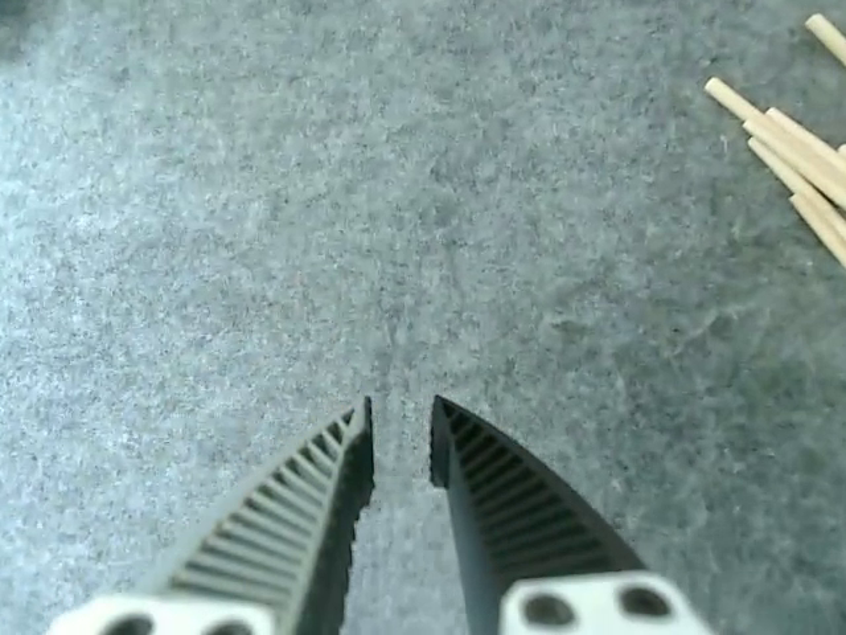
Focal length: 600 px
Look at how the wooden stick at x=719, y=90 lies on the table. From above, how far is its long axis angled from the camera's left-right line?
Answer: 52°
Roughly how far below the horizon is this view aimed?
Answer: 73°
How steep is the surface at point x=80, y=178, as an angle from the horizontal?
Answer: 0°
